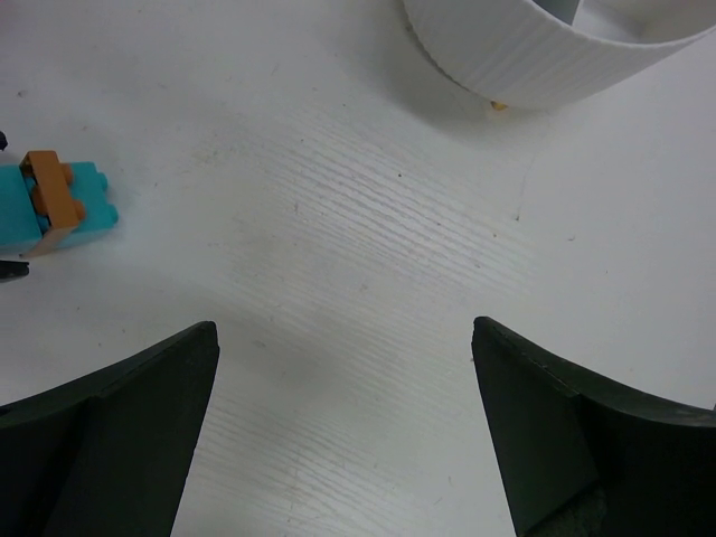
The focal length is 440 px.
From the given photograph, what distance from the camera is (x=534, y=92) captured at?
0.691 ft

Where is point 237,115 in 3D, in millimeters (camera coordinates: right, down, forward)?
(-65, -83, 233)

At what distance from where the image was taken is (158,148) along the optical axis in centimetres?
22.7

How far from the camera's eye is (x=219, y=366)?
0.766 ft

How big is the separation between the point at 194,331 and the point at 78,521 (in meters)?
0.060

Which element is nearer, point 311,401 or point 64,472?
point 64,472

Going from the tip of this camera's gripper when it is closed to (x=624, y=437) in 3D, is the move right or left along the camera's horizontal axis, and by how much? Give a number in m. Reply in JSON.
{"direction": "right", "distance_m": 0.044}

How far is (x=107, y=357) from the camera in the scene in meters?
0.225

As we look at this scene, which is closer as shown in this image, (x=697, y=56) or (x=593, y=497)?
(x=593, y=497)

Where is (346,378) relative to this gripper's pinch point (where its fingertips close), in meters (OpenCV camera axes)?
(-0.003, 0.040, 0.095)

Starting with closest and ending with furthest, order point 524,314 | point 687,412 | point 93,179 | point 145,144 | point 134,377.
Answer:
point 687,412 < point 134,377 < point 93,179 < point 145,144 < point 524,314

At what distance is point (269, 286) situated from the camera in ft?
0.777

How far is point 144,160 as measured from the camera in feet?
0.743

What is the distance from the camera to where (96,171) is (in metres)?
0.201

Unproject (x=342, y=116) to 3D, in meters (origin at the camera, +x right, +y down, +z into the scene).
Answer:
(-0.010, -0.085, 0.242)

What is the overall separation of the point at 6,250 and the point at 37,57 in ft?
0.347

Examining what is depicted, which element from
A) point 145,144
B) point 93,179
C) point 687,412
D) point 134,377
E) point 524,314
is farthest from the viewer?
point 524,314

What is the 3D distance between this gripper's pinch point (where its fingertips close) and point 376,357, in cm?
10.3

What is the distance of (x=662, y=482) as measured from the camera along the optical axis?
0.057 meters

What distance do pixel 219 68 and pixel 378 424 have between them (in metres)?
0.211

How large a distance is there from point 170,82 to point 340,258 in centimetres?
12.8

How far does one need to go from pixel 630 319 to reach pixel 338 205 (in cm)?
19.3

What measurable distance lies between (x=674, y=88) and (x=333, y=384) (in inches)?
10.94

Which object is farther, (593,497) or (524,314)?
(524,314)

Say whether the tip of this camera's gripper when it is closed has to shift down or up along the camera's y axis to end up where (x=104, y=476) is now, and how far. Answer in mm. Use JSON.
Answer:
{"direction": "down", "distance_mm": 20}

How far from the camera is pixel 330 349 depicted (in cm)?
24.3

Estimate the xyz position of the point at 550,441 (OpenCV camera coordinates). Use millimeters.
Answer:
(38, 34, 88)
